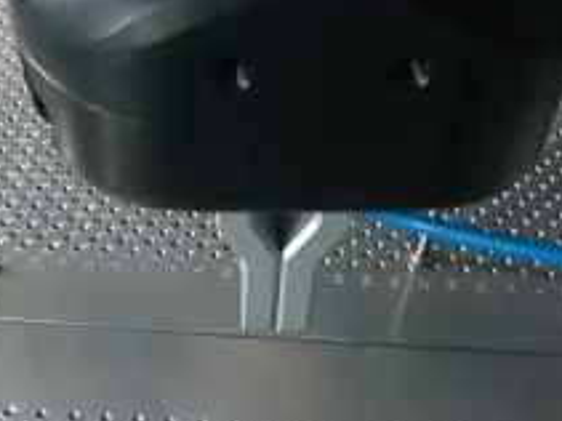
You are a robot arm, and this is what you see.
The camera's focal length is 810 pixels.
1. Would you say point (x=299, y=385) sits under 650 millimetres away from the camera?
yes
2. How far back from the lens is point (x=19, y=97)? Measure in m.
0.697 metres
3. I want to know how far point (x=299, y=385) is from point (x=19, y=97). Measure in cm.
36.7 centimetres
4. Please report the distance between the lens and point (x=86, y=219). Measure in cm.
60.2 centimetres
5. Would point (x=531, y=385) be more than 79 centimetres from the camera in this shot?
no
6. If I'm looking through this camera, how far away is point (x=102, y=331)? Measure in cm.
53.0 centimetres
